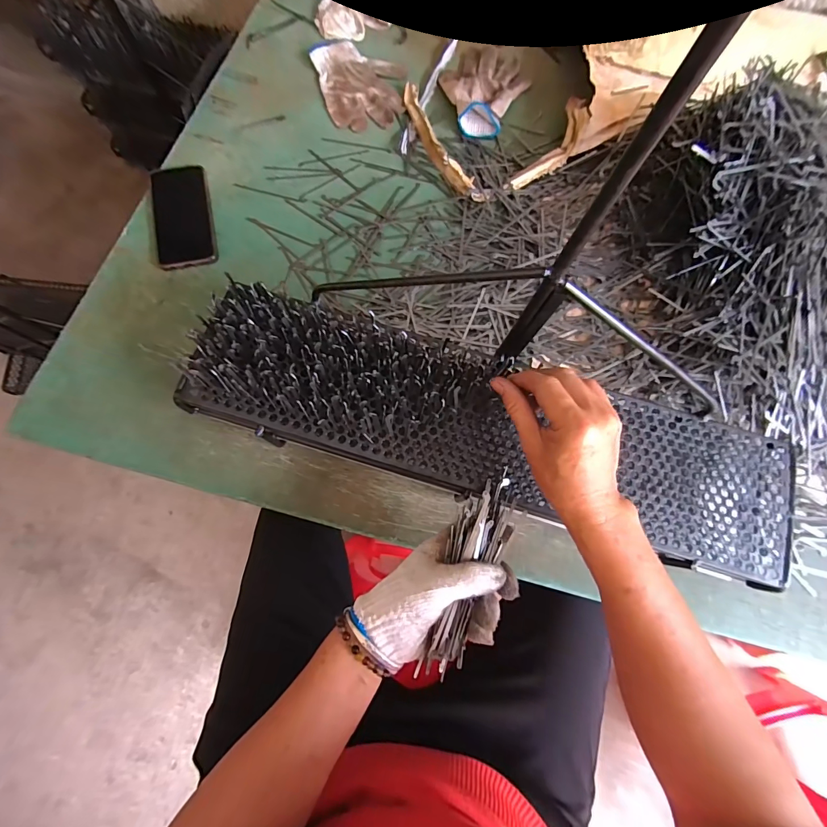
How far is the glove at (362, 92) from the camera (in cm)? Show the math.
Edges: (318, 76), (404, 76)
Real size across the view ≈ 13.9 cm
Size in pixels = 404 − 318 = 86 px
Focal length ≈ 380 px
Depth = focal length × real size / size in pixels = 380 × 13.9 / 86 = 61.4 cm
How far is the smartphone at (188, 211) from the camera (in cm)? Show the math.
Edges: (174, 167), (189, 267)
Real size across the view ≈ 13.8 cm
Size in pixels = √((189 − 174)² + (267 − 167)²) = 101 px
Depth = focal length × real size / size in pixels = 380 × 13.8 / 101 = 51.9 cm
